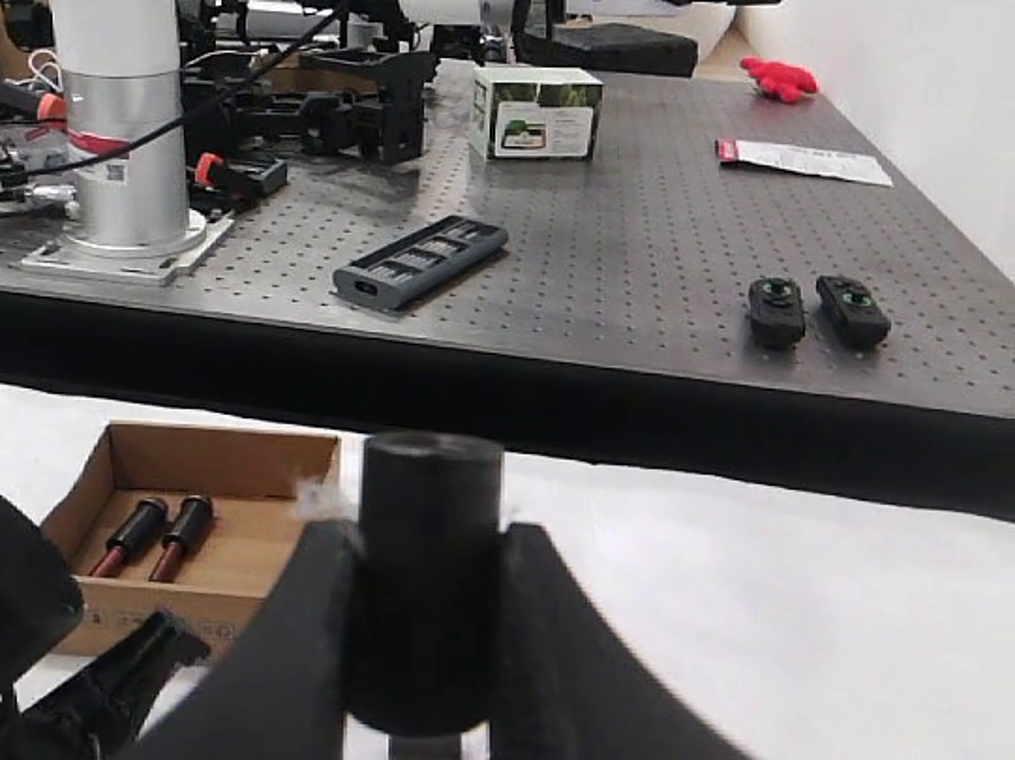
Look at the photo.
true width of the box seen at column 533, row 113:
4 inches.
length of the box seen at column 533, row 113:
6 inches.
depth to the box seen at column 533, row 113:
45 inches.
